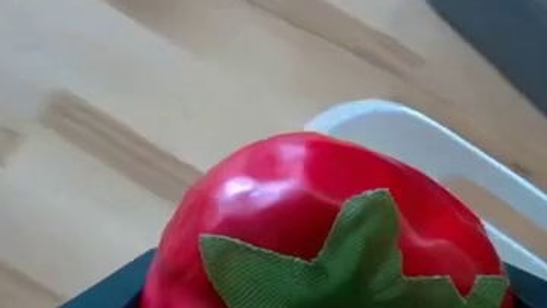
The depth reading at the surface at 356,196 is 7.3 cm.
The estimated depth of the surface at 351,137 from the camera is 22.5 cm.
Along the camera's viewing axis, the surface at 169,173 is 21.8 cm out.
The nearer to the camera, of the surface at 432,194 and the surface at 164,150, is the surface at 432,194.
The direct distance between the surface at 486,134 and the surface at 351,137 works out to 6.3 cm.
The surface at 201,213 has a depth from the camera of 7.9 cm.
